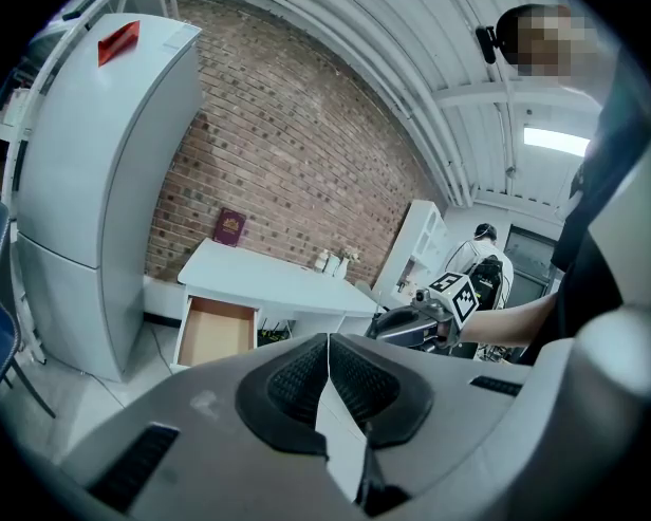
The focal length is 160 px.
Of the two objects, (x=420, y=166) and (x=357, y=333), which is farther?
(x=420, y=166)

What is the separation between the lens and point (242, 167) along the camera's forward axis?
0.85 m

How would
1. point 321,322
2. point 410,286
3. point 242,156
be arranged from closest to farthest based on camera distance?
point 242,156 → point 321,322 → point 410,286

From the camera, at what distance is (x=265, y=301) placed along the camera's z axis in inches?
23.89

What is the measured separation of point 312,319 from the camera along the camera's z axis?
3.879 ft

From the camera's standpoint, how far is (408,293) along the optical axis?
2089 millimetres

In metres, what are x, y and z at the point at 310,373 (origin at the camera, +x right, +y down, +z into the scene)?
(-0.009, 0.064, 0.080)

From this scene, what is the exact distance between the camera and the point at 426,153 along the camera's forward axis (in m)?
1.60

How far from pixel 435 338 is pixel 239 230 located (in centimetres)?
107.5

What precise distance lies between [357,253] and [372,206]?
51.0 centimetres

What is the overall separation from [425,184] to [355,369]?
8.268 ft

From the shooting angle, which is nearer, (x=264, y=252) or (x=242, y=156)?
(x=242, y=156)

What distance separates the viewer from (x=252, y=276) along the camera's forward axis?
725mm

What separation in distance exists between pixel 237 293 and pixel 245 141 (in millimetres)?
916

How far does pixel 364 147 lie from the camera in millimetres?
1218

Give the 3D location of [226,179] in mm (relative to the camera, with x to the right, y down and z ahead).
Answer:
(-607, -498, 824)

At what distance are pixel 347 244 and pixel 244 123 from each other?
4.115 feet

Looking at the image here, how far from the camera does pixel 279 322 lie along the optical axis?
1.28 metres

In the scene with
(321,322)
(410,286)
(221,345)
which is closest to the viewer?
(221,345)

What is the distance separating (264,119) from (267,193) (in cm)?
50.0

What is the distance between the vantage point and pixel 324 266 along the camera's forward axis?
1359mm

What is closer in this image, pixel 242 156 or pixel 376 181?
pixel 242 156

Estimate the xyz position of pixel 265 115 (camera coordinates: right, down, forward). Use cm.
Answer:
(-38.6, -93.4, 77.8)
